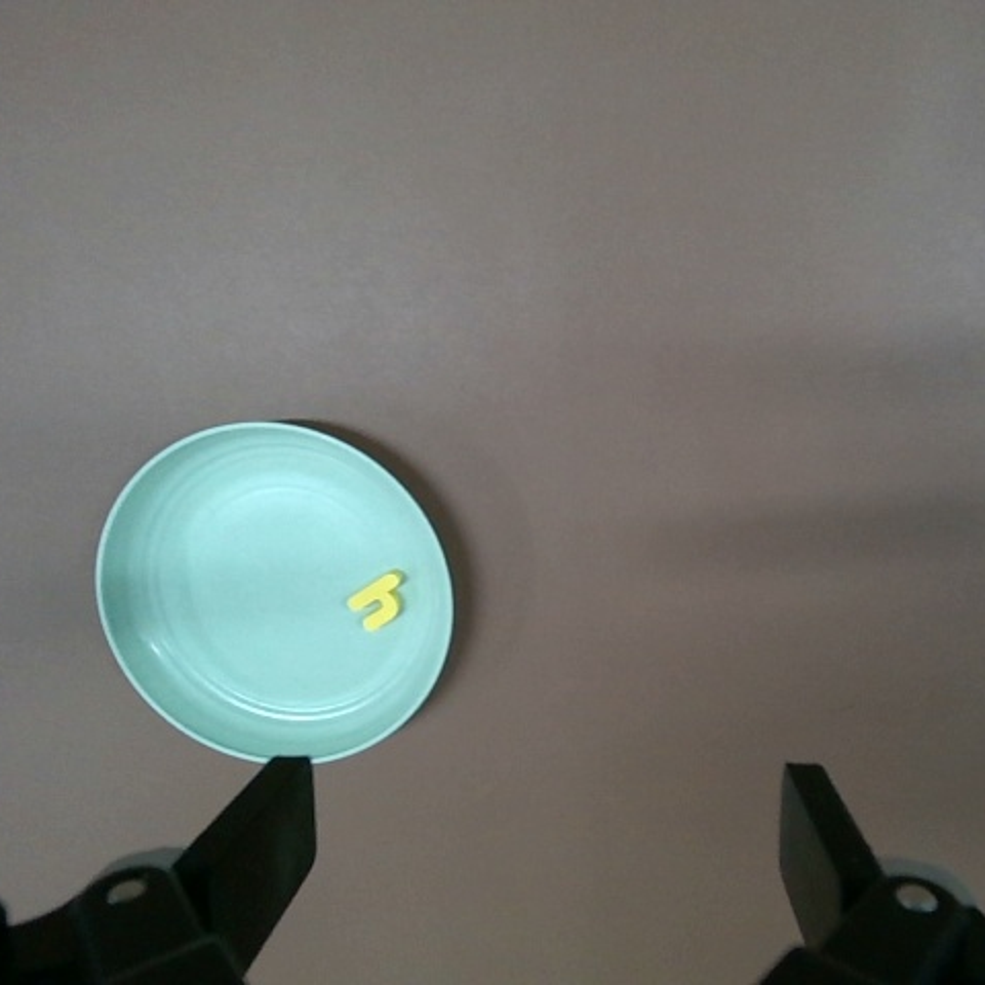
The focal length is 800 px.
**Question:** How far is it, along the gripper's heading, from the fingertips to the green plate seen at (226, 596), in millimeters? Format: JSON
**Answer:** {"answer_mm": 297}

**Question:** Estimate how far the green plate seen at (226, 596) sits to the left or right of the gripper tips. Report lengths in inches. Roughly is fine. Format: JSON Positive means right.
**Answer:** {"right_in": -8}

